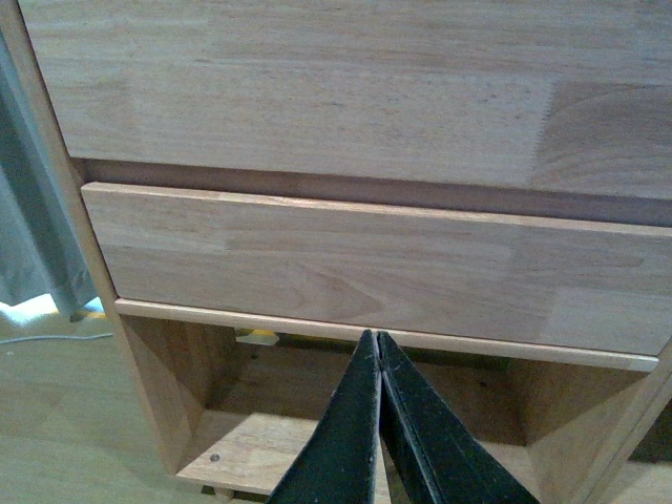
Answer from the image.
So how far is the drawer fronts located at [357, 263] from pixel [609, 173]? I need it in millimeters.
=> 209 mm.
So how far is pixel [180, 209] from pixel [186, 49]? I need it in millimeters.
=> 135 mm.
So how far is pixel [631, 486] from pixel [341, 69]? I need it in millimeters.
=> 774 mm.
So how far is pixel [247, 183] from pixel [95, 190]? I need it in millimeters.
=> 144 mm.
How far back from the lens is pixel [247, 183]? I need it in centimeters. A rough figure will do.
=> 37 cm.
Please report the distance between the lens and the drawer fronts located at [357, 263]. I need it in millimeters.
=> 384 mm.
